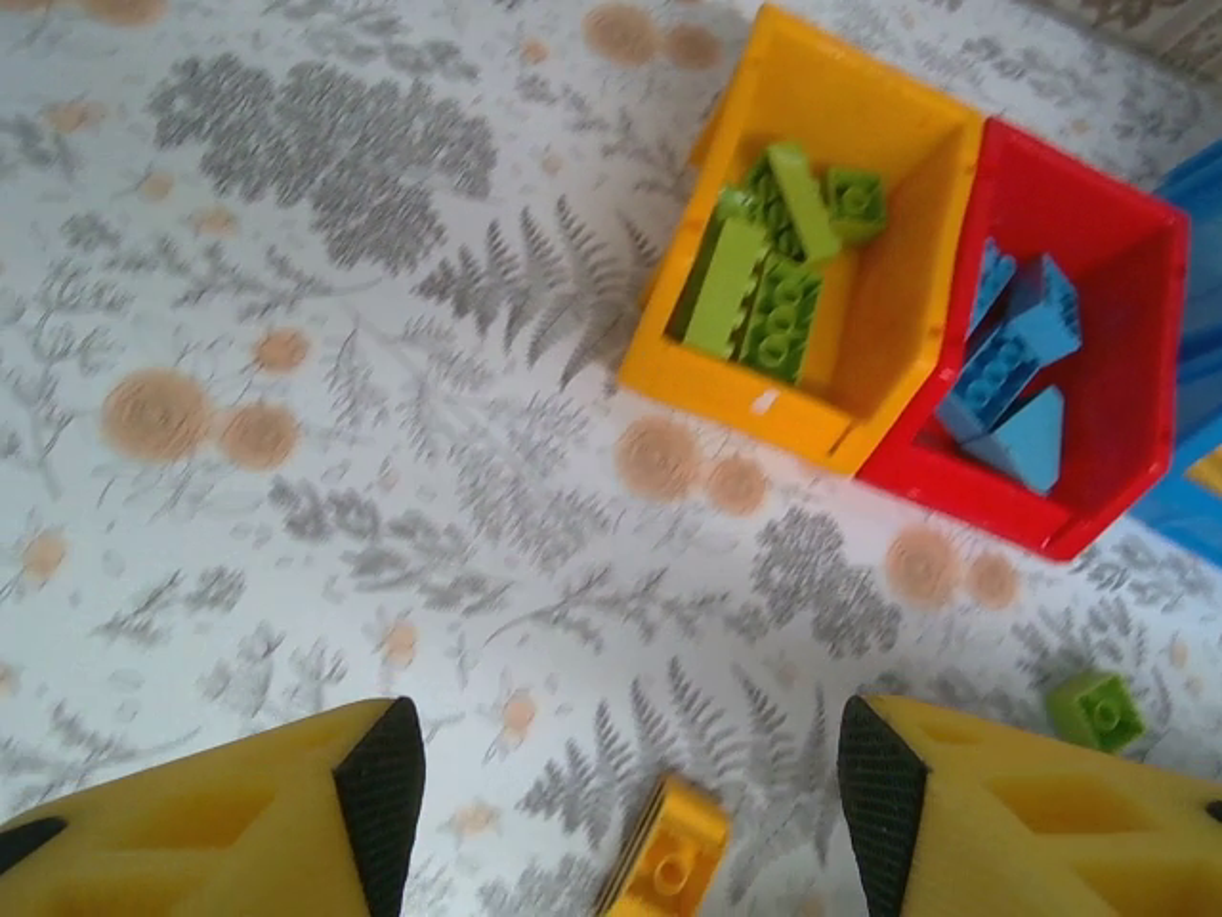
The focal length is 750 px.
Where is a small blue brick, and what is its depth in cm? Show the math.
Pixel: (1024, 447)
Edges: (1008, 415), (1053, 483)
Size in pixels = √((1053 - 1008)² + (483 - 415)²) = 82 px
Physical size ≈ 4.0 cm
Depth = focal length × physical size / size in pixels = 750 × 4.0 / 82 = 36.6 cm
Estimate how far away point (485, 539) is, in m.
0.327
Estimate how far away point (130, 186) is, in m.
0.324
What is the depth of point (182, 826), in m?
0.069
